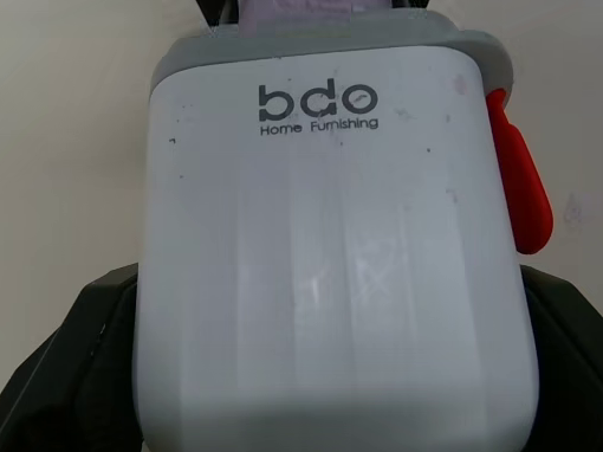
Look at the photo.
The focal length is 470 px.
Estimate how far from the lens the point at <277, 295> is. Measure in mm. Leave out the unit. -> 64
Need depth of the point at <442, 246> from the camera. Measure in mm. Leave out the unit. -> 67
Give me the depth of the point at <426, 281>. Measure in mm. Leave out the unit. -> 66
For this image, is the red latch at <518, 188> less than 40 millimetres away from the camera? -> no
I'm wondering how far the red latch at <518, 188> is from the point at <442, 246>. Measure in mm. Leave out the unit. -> 30
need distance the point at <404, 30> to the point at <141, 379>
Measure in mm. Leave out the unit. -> 71
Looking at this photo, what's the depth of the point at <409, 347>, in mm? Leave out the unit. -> 62
